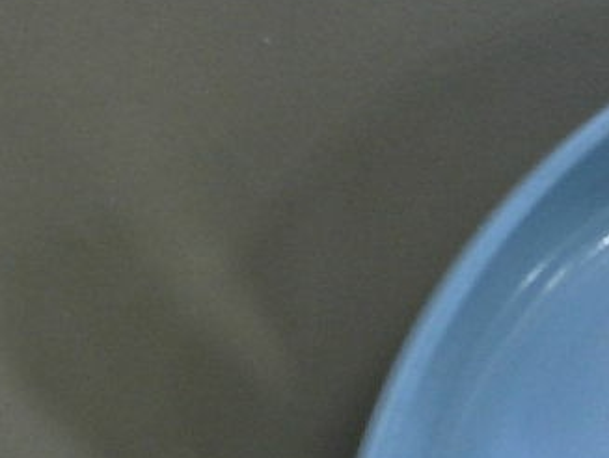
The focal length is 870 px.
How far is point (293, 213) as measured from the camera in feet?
0.472

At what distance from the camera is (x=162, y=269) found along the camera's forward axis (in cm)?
13.9

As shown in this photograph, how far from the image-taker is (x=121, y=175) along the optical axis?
135 mm

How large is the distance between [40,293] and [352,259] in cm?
5.2

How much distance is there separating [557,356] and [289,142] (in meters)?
0.060

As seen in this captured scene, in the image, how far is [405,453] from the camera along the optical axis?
0.493ft

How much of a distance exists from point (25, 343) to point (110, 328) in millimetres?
13

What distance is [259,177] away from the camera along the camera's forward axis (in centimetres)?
14.2

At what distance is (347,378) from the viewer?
0.150 meters

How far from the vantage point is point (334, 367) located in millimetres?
149

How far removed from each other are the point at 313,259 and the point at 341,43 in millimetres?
36

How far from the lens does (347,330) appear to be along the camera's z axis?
149 millimetres

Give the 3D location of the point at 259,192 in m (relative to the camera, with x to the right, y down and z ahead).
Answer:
(-0.007, -0.006, 0.142)

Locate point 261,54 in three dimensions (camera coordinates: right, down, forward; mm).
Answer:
(-7, -28, 140)

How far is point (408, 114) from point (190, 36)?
0.128 feet

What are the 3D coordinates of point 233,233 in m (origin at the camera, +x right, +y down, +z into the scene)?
(-0.012, 0.001, 0.141)

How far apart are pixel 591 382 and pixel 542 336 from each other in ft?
0.040

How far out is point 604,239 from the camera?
0.155m
